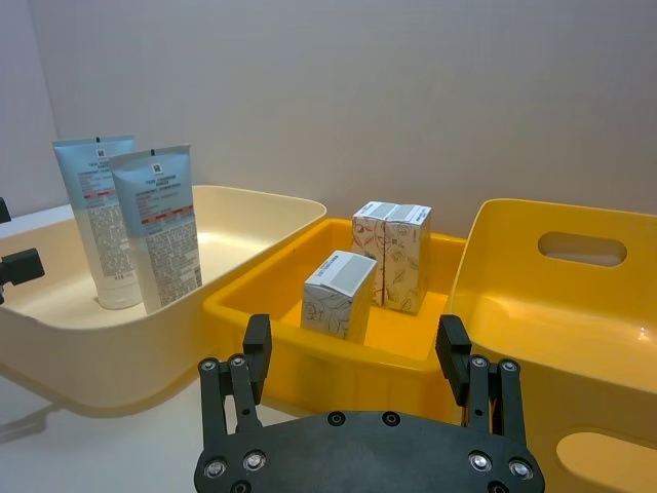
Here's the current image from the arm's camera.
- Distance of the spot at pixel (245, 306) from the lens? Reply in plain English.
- The camera sees the spot at pixel (245, 306) at a depth of 34.5 centimetres.
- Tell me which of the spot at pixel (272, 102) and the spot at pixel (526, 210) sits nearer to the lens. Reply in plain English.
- Looking at the spot at pixel (272, 102) and the spot at pixel (526, 210), the camera sits closer to the spot at pixel (526, 210).
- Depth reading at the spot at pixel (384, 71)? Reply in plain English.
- The picture puts the spot at pixel (384, 71) at a depth of 45.0 centimetres.
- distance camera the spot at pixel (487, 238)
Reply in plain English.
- The spot at pixel (487, 238) sits 43.4 centimetres from the camera.
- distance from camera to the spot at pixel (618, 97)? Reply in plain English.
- The spot at pixel (618, 97) lies at roughly 36.4 centimetres from the camera.
